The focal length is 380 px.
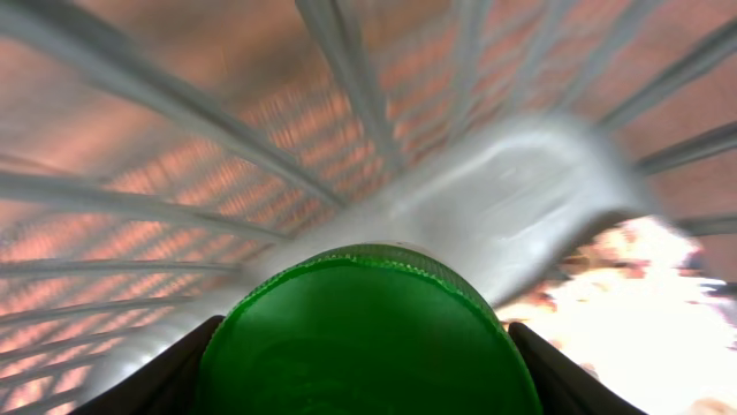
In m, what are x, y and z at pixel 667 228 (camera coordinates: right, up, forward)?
(0.149, -0.010, 0.185)

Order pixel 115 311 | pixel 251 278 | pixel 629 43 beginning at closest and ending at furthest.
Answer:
pixel 629 43 < pixel 115 311 < pixel 251 278

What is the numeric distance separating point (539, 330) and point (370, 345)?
5.91 inches

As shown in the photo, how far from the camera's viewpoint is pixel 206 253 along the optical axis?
0.586ft

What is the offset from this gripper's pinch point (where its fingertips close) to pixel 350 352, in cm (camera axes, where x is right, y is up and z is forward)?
(-0.2, 0.9, -3.0)

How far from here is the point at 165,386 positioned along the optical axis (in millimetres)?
60

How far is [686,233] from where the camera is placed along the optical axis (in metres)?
0.18

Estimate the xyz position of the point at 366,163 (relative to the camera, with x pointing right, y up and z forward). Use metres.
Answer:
(-0.001, 0.021, 0.172)

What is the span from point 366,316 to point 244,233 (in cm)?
12.9

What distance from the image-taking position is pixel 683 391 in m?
0.17

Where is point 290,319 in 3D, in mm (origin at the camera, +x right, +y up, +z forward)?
(-14, -20, 68)

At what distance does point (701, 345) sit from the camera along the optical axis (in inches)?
6.70

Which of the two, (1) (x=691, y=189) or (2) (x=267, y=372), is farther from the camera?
(1) (x=691, y=189)

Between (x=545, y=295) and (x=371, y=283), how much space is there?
156 mm

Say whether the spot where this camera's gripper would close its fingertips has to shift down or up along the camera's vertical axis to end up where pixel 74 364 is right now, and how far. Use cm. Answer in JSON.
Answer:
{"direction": "down", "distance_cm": 5.7}

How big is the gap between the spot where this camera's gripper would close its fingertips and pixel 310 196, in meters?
0.09

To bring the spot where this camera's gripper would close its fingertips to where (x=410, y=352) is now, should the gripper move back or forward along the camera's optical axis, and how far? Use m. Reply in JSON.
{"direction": "back", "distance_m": 0.030}

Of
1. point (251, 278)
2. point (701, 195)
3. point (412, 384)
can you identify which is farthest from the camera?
point (251, 278)

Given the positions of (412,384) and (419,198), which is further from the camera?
(419,198)

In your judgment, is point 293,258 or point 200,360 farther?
point 293,258

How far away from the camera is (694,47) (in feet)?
0.42

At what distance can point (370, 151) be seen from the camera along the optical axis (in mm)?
164

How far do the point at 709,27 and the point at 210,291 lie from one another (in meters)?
0.25

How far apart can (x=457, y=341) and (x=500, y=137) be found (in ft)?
0.55

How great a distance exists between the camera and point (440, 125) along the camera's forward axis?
0.17 m

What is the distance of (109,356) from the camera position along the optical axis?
228 mm
